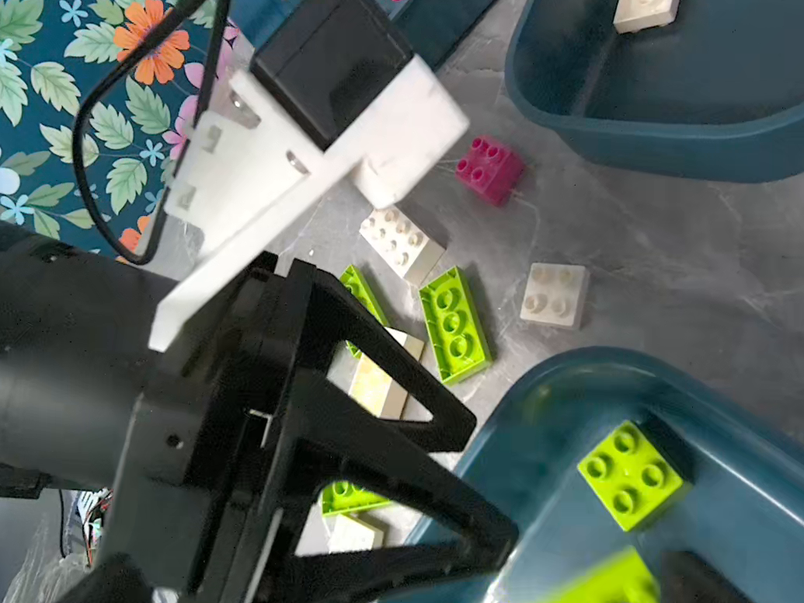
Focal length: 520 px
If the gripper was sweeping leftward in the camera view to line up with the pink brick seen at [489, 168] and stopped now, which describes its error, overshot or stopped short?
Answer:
Overshot
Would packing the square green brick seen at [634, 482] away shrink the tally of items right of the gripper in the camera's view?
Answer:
Yes
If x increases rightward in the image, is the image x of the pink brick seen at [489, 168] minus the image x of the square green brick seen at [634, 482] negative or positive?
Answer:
Negative
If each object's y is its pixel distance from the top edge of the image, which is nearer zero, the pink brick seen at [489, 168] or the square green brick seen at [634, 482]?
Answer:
The pink brick
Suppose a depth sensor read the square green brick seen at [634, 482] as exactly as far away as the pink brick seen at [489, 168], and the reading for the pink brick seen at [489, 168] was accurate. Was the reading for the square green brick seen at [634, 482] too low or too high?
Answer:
Too high
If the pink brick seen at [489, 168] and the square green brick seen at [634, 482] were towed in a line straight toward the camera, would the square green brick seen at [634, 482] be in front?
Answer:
Yes
